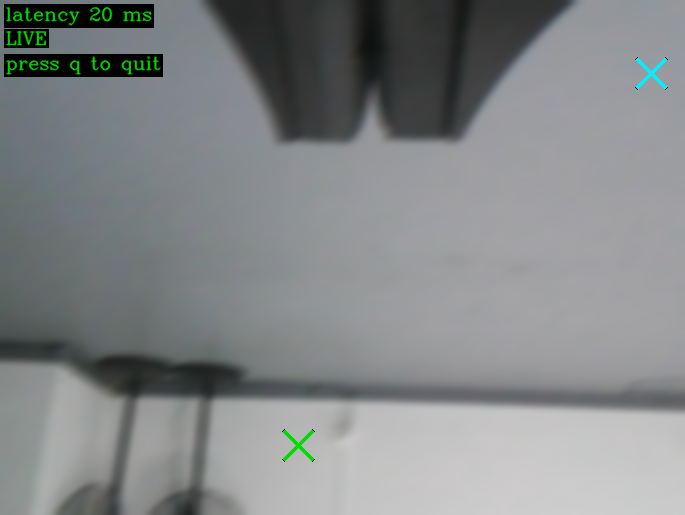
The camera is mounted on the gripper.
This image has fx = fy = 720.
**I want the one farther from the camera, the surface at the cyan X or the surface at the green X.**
The surface at the green X.

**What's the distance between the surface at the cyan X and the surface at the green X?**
10.2 feet.

